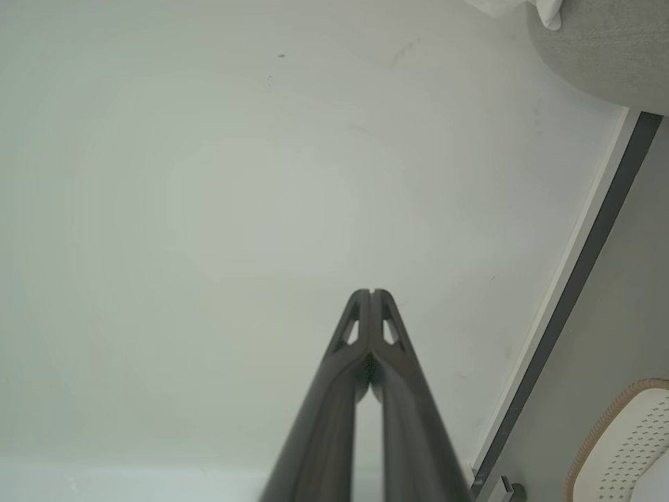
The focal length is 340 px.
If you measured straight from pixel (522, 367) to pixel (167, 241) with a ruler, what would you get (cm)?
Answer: 79.9 centimetres
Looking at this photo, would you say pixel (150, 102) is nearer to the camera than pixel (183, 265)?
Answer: Yes
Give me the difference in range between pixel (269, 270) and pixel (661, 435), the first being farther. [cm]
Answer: 27.8 centimetres
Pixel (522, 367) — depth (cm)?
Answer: 74.1 centimetres
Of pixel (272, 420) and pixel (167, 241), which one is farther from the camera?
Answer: Pixel (272, 420)
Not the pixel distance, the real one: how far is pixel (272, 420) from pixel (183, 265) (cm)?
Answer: 46.6 centimetres
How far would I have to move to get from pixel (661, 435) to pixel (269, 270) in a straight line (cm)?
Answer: 66.7 centimetres
